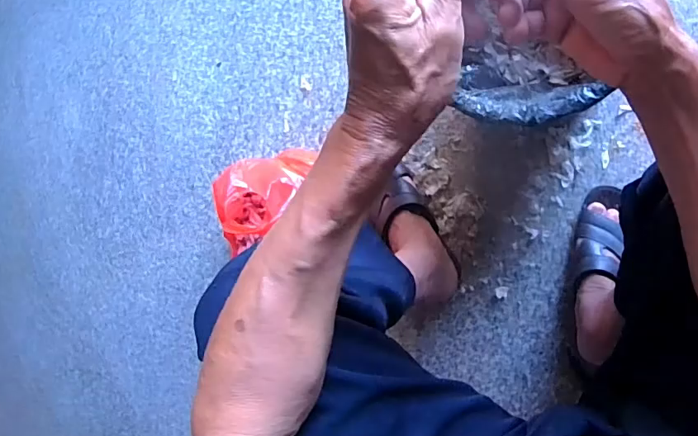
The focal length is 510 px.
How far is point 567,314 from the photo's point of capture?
2.255ft

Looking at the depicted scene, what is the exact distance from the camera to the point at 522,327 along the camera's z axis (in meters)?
0.73

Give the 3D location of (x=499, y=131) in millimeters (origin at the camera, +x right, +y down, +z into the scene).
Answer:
(221, -127, 721)

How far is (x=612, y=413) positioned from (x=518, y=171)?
41.1 centimetres

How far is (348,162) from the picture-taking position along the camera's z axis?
27.2 centimetres

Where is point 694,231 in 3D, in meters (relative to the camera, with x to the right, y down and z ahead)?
(0.212, 0.015, 0.266)

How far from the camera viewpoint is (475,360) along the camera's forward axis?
76.9 cm

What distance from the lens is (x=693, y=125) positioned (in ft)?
0.78

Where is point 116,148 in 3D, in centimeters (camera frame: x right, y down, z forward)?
(-56.0, -13.7, 110.9)

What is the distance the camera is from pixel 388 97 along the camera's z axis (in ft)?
0.84

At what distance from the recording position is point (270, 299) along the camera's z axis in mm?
288

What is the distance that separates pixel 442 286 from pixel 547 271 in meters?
0.16

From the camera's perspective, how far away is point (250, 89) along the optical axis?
3.009 ft

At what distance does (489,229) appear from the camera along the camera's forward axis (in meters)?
0.74
